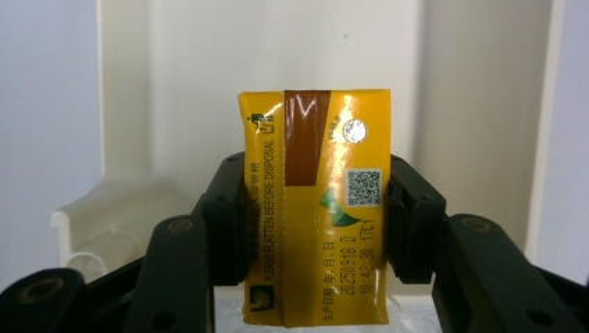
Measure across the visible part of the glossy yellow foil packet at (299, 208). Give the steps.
Real size ≈ 3.9 cm
Edges: (247, 209), (386, 207)
Size in pixels = √((386 − 247)² + (209 − 207)²) = 139 px
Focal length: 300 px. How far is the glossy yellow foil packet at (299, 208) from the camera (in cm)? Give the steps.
Depth = focal length × real size ÷ size in pixels = 300 × 3.9 ÷ 139 = 8.4 cm
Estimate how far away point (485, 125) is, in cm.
18.7
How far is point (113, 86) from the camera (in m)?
0.17
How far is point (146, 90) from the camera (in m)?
0.19
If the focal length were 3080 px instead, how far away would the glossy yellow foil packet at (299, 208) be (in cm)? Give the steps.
Depth = focal length × real size ÷ size in pixels = 3080 × 3.9 ÷ 139 = 86.4 cm
